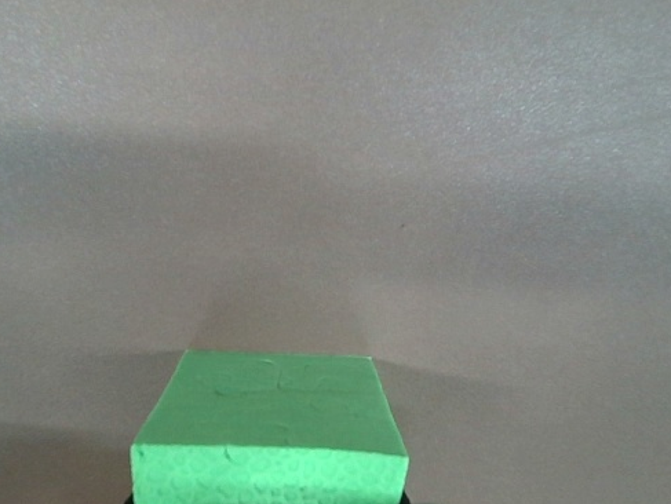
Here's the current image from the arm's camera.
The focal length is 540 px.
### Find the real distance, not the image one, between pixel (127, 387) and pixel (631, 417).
~17.0 cm

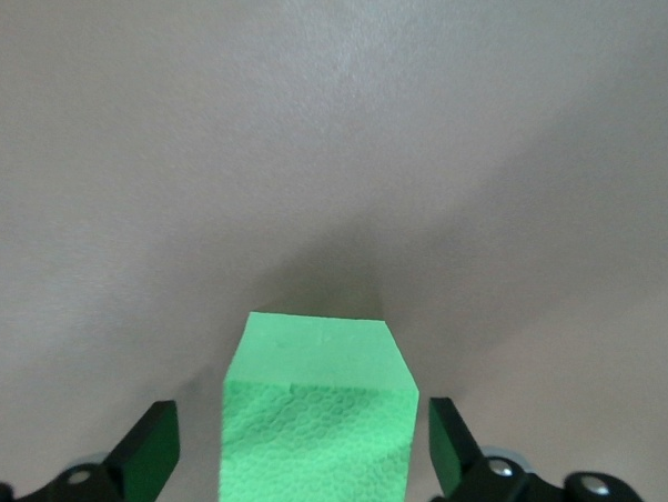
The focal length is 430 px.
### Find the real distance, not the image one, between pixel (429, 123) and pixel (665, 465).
~20.1 cm

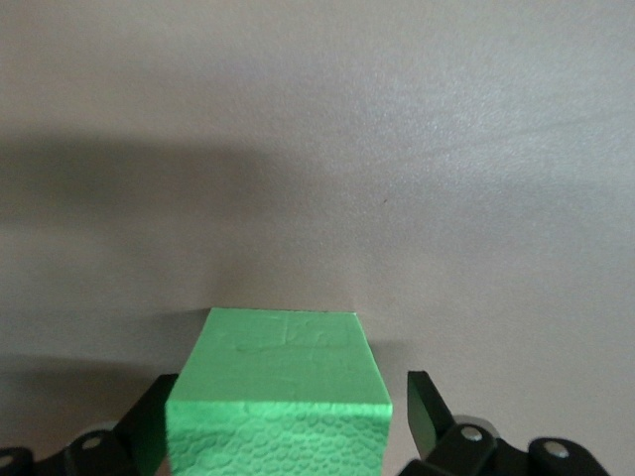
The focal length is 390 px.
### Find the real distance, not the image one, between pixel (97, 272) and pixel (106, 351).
~3.5 cm

